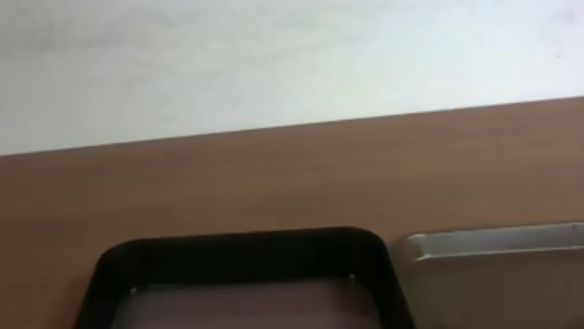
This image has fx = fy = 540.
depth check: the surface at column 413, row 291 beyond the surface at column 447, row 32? no
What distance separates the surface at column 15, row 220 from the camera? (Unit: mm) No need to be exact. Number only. 472
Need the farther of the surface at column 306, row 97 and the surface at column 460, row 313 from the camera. surface at column 306, row 97
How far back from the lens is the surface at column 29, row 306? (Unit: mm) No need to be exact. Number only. 365
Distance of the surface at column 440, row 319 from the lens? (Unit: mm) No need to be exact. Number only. 346
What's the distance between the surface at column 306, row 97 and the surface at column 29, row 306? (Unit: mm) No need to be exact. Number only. 379
